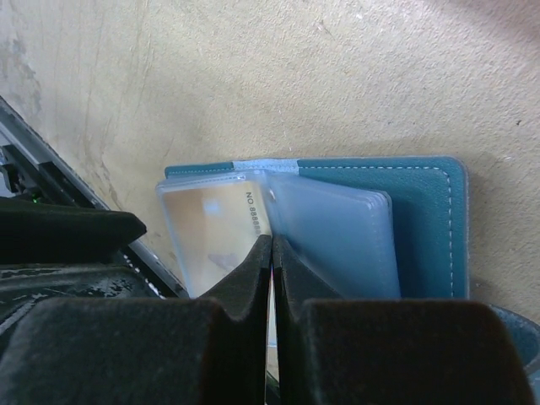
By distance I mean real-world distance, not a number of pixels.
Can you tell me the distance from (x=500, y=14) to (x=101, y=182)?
263 mm

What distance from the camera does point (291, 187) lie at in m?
0.122

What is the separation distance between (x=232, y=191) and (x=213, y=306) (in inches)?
4.64

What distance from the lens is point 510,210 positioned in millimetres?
92

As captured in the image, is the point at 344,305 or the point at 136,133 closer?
the point at 344,305

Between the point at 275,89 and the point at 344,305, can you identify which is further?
the point at 275,89

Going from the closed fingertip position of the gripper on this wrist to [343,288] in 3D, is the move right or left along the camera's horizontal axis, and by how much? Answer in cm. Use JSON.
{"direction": "right", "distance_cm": 2.4}

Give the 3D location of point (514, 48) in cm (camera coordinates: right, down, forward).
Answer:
(5.8, -3.9, 8.0)

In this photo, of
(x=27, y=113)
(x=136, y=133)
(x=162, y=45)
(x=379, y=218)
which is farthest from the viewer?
(x=27, y=113)

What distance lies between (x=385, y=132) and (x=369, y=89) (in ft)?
0.048

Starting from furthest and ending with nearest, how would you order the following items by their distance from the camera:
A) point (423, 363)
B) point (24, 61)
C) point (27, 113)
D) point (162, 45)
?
1. point (27, 113)
2. point (24, 61)
3. point (162, 45)
4. point (423, 363)

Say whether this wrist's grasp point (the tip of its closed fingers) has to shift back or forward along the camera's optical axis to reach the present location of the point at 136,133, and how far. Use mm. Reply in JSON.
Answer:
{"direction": "forward", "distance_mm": 51}

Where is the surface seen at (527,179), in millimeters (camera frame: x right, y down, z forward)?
(67, -7, 87)

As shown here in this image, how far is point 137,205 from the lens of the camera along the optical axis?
0.767 ft

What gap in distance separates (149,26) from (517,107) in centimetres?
15.7

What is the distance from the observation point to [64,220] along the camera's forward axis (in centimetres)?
14.6

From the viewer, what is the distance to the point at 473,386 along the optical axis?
0.029 meters

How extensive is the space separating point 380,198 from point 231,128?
3.27 inches

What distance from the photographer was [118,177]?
0.237 metres

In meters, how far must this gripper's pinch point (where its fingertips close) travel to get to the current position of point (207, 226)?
0.035

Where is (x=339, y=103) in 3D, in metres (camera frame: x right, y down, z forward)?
(0.022, -0.035, 0.113)

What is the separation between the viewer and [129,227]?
0.159m

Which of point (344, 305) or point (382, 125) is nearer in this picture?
point (344, 305)

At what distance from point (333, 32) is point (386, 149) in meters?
0.041

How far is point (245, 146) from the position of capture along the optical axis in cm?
14.7

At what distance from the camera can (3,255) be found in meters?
0.144

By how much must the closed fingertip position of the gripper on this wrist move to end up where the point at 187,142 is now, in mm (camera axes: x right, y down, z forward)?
(-45, -49, 22)
